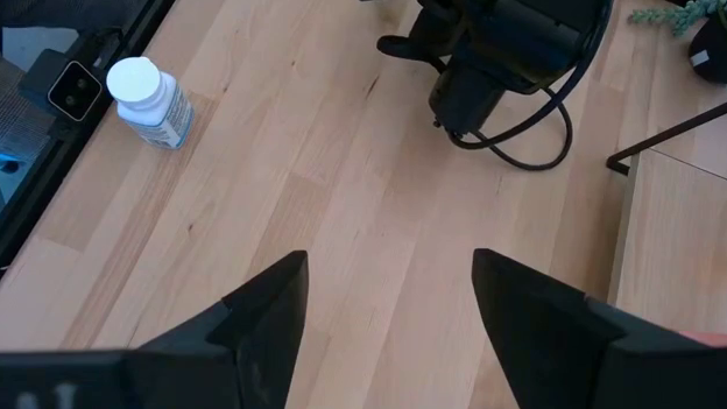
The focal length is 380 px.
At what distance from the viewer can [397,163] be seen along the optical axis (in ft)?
1.303

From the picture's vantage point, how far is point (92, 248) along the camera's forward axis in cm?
34.0

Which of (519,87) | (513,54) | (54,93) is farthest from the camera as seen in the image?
(54,93)

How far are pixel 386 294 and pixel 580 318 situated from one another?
0.997 ft

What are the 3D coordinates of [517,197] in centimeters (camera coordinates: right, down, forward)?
(16.4, -0.7, 40.7)

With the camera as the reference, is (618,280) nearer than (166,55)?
Yes

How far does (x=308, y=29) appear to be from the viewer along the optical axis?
16.56 inches

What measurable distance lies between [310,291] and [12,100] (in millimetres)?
326

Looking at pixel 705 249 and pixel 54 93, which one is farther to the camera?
pixel 705 249

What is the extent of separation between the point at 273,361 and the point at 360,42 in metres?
0.412

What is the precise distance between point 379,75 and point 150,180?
256 mm

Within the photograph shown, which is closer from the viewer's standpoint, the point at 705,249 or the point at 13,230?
the point at 13,230

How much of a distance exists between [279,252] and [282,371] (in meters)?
0.289

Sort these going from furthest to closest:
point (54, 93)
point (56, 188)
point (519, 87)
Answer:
point (56, 188)
point (54, 93)
point (519, 87)

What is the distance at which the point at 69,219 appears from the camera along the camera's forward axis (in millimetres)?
344

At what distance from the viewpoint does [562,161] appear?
42.4 cm

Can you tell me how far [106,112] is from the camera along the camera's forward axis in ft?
1.217

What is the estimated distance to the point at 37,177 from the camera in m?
0.346

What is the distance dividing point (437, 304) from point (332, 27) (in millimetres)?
318

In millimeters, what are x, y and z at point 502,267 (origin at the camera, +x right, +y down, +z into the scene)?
(34, 16, 95)

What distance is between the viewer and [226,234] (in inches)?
14.09

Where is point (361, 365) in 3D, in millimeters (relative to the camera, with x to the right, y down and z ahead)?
(-2, 146, 346)

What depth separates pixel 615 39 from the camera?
1.566ft
